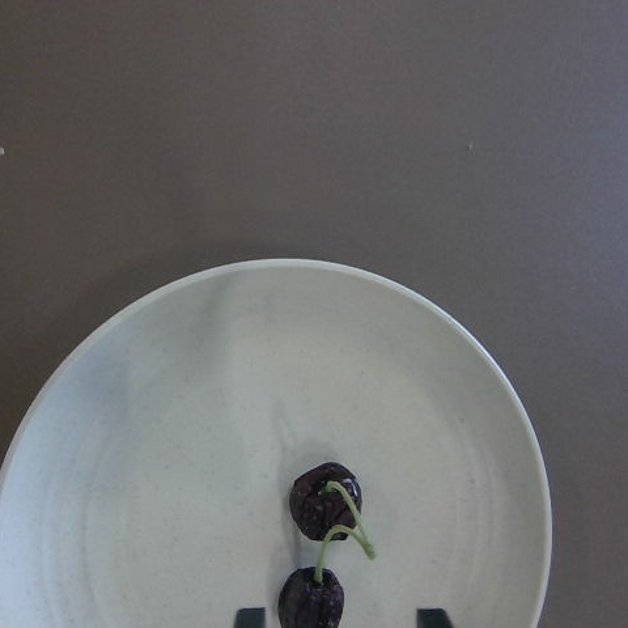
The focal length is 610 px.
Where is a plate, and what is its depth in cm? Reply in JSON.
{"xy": [141, 458], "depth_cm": 22.4}
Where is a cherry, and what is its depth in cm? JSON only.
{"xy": [325, 500], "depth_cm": 22.6}
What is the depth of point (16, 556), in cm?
20.1
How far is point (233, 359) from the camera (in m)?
0.23
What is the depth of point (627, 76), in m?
0.28
